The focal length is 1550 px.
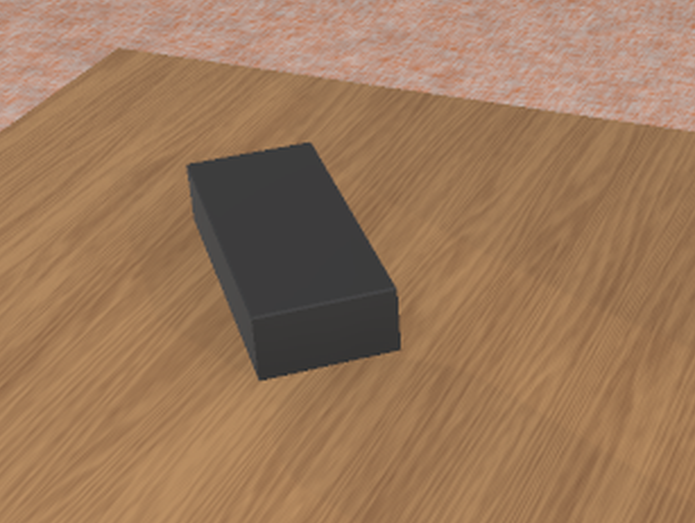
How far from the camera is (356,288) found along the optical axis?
1.818 feet

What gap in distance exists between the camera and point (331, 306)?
54.9 centimetres

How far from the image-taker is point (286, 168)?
2.086ft

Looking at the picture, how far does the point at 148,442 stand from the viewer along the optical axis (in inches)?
20.95

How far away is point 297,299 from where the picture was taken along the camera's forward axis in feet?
1.806
